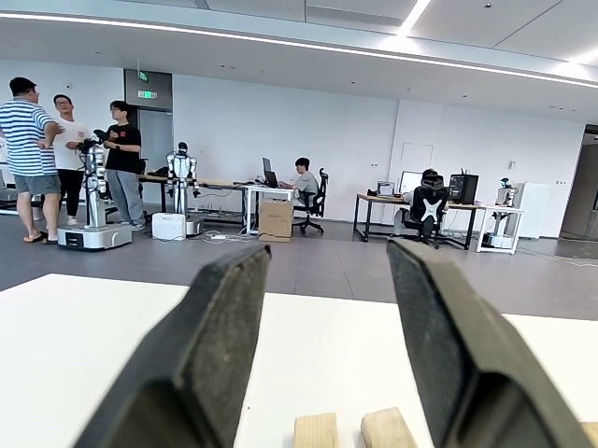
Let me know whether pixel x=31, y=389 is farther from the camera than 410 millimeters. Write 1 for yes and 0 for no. 0
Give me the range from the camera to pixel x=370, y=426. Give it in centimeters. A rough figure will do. ~25 centimeters
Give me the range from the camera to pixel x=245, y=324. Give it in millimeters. ~76 millimeters
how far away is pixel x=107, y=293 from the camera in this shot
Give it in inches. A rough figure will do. ~18 inches
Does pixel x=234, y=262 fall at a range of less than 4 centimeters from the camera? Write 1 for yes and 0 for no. 0
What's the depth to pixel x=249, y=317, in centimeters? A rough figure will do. ~8 centimeters
